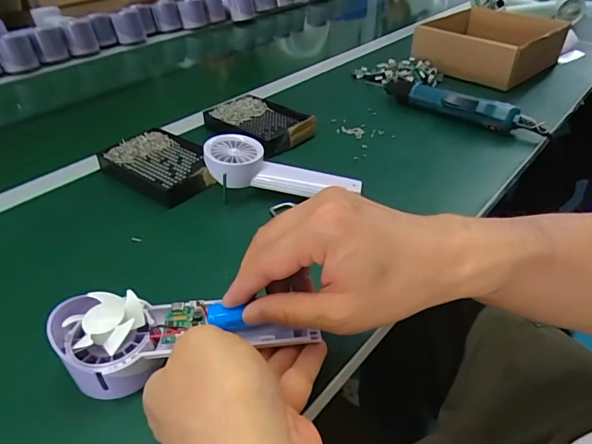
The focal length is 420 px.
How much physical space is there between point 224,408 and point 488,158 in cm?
48.8

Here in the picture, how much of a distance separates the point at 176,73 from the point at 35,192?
27.75 inches

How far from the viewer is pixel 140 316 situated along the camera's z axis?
0.946 ft

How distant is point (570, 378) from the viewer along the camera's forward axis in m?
0.431

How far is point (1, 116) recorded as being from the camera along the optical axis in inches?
31.32

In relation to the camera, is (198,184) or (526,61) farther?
(526,61)

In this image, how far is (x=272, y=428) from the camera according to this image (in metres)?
0.183

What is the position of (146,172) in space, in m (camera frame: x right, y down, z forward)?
(-0.174, -0.057, 0.491)

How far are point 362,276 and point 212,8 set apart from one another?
1060 millimetres

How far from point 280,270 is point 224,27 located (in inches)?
40.51

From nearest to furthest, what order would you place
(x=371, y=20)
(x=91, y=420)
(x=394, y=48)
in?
(x=91, y=420)
(x=394, y=48)
(x=371, y=20)

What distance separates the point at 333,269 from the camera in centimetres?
23.1

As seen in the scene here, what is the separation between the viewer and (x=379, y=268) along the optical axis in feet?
0.745

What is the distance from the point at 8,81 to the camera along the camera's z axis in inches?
31.57

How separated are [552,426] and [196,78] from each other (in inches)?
42.46

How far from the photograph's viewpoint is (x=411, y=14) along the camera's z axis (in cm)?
228.9

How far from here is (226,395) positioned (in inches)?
7.32

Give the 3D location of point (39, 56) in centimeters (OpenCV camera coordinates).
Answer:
(-50.2, -32.5, 83.1)

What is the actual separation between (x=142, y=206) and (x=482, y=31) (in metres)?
0.796

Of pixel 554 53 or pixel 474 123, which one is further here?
pixel 554 53

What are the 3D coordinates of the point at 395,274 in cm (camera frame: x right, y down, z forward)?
(5.5, 2.9, 23.2)

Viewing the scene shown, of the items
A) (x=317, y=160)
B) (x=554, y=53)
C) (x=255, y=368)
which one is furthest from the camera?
(x=554, y=53)

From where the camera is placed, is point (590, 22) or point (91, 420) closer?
point (91, 420)
